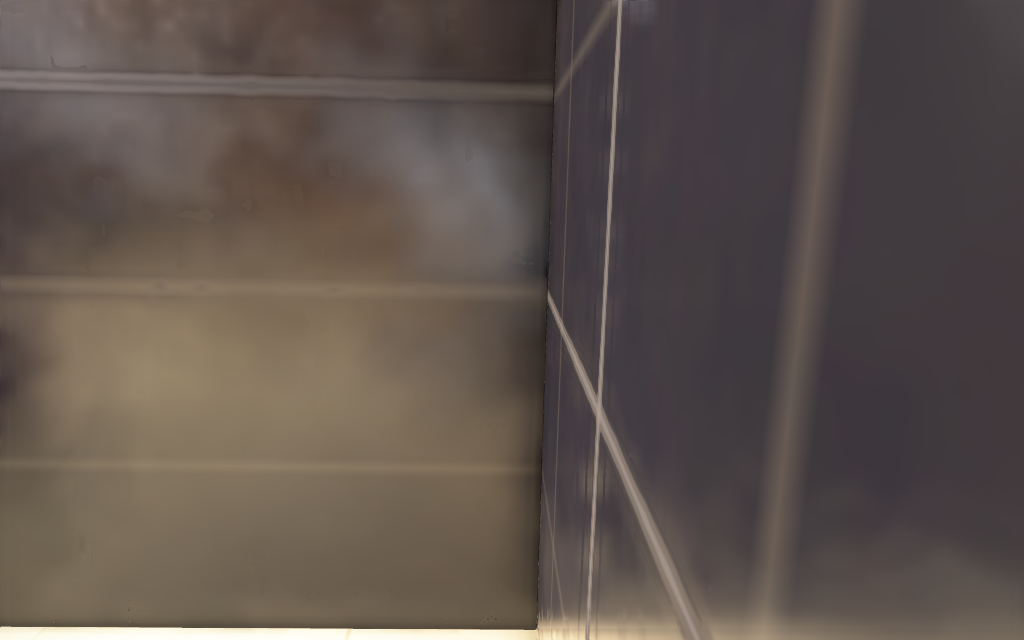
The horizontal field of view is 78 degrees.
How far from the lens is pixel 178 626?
2.408 ft

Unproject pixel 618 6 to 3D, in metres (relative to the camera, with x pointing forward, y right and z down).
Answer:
(0.284, 0.048, -0.140)

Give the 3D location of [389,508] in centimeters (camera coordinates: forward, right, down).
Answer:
(70.8, -13.7, 21.1)

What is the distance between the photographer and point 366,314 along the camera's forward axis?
0.66m

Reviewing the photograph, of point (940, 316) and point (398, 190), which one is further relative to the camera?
point (398, 190)

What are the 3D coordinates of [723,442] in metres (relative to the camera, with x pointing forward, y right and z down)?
(0.144, 0.048, 0.028)

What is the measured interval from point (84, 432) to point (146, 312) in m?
0.15

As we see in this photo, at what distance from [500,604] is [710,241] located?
68.1 centimetres

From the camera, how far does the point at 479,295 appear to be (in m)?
0.66

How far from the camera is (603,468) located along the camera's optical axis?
0.30 metres

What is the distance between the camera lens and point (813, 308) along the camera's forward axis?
0.10m

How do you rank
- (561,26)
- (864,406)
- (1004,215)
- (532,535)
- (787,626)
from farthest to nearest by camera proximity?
(532,535)
(561,26)
(787,626)
(864,406)
(1004,215)

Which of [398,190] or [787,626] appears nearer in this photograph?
[787,626]

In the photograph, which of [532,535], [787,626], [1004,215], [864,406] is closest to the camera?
[1004,215]

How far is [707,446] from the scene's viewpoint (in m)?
0.15

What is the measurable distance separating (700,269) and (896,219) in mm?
80

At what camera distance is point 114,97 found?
613mm

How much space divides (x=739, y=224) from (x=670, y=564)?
10.4 cm

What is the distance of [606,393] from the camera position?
298mm

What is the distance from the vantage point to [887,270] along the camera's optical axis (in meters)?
0.08

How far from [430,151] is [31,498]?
1.908 ft

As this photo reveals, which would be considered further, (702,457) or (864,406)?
(702,457)

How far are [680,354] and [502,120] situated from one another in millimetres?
494
